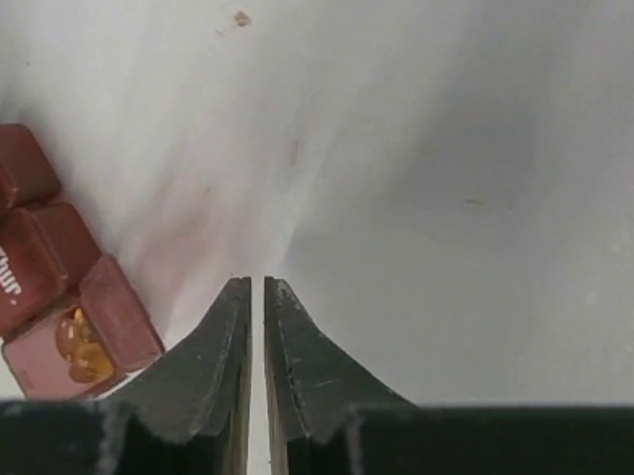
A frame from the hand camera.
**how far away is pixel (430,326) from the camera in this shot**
0.161 m

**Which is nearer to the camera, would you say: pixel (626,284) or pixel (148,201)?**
pixel (626,284)

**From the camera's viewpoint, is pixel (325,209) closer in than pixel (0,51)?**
yes

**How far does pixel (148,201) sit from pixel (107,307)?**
0.032 m

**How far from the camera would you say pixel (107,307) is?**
0.174 m

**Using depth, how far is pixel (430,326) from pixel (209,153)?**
0.073 m

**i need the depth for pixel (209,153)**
0.171 m

